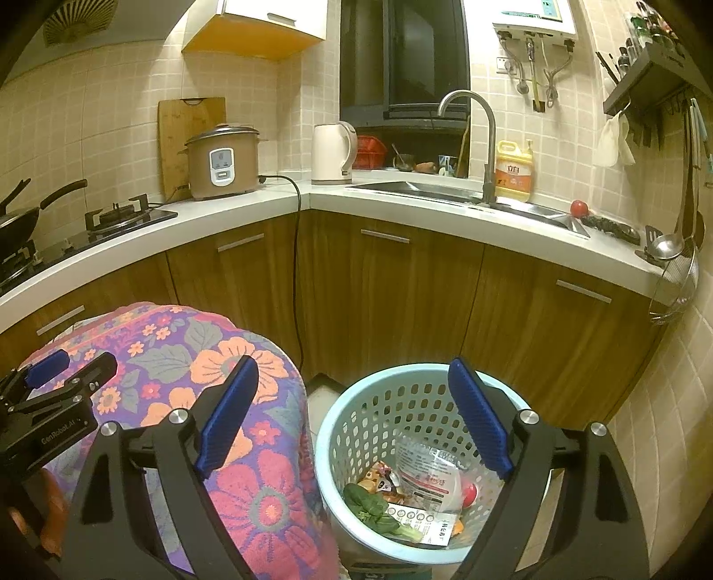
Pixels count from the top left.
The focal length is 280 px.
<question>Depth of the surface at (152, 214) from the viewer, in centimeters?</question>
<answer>61.2 centimeters.</answer>
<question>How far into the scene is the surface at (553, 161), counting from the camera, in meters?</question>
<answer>0.749 meters.</answer>
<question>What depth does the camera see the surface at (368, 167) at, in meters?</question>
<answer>1.233 meters.</answer>
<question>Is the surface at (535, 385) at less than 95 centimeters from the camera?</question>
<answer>Yes.</answer>
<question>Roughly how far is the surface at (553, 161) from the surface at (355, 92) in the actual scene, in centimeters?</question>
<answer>106.7 centimeters.</answer>
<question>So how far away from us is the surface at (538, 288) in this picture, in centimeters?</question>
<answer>49.0 centimeters.</answer>
